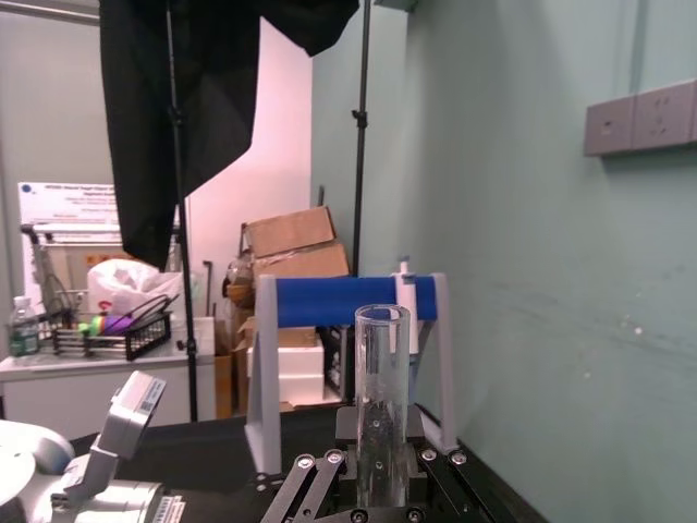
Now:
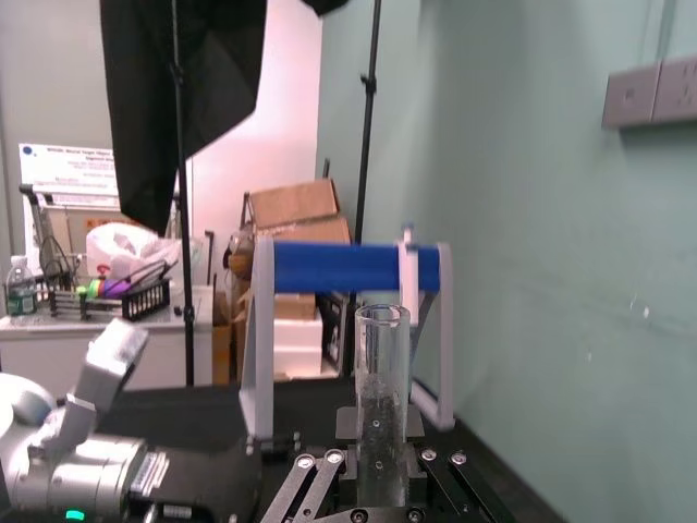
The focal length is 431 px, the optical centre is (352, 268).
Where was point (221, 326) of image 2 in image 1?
[222, 356]
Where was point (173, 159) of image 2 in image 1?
[173, 196]
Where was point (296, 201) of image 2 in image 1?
[293, 229]
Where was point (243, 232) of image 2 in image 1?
[241, 261]
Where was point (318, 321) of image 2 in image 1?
[319, 347]
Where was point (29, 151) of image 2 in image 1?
[28, 190]
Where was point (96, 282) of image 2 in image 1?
[98, 319]
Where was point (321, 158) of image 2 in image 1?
[316, 185]
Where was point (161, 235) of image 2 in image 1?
[162, 269]
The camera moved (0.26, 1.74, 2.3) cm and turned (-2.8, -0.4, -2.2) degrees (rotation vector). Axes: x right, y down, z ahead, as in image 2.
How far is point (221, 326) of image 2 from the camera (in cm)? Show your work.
Match in image 1: (222, 356)
Lens distortion: small
Without the rotation = (222, 356) rotated by (2.8, 0.4, 2.2) degrees = (224, 329)
Parallax in x = 224 - 221 = 3 px, too small to triangulate
Depth by eye: about 222.4 cm
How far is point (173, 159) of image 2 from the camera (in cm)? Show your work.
Match in image 1: (173, 196)
Lens distortion: small
Without the rotation = (173, 196) rotated by (2.8, 0.4, 2.2) degrees = (178, 168)
Parallax in y = 168 - 159 = 9 px, too small to triangulate
Depth by eye: about 112.6 cm
